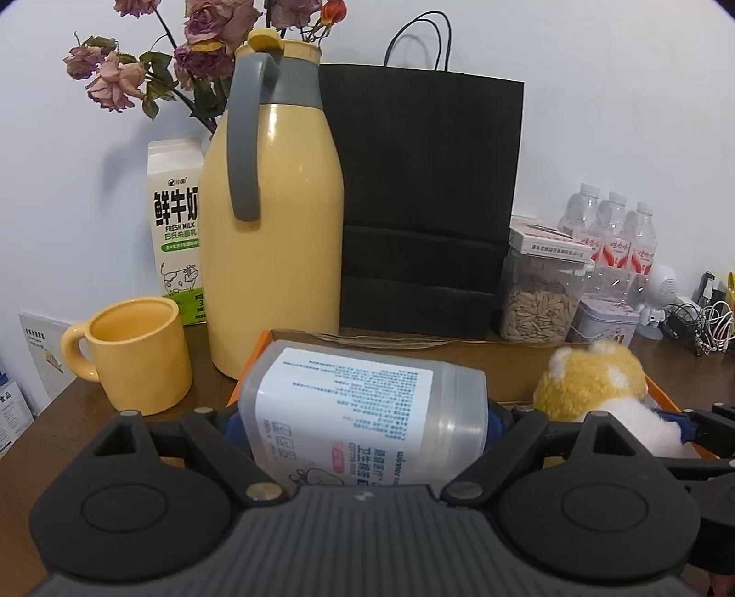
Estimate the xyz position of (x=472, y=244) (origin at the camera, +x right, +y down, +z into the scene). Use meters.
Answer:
(0.127, -0.074, 0.386)

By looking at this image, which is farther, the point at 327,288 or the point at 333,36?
the point at 333,36

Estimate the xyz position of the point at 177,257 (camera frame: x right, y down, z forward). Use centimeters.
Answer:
(-22.1, -5.8, 36.0)

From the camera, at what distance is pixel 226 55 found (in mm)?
255

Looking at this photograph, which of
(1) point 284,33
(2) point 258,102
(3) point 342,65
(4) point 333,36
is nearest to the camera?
(2) point 258,102

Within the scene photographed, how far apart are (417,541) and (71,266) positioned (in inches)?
34.32

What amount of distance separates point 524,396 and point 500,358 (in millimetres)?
58

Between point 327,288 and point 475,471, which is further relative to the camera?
point 327,288

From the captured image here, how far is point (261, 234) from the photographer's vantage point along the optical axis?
0.830 feet

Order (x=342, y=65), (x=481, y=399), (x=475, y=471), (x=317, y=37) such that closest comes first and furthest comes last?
(x=475, y=471) → (x=481, y=399) → (x=317, y=37) → (x=342, y=65)

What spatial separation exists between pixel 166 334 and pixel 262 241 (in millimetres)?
113

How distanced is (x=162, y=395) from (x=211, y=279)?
0.368 ft

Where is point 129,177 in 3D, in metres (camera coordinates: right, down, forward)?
(-0.434, -0.238, 0.492)

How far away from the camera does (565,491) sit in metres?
0.053

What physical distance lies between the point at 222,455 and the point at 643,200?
2.239ft

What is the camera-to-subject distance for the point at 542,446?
84mm

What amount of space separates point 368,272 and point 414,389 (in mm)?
321

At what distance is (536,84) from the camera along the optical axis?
1.288ft

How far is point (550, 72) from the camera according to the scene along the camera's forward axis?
1.248 feet

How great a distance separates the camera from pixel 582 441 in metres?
0.072

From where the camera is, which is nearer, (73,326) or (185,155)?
(73,326)

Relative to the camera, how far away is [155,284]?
0.569 meters

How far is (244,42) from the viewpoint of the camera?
261mm
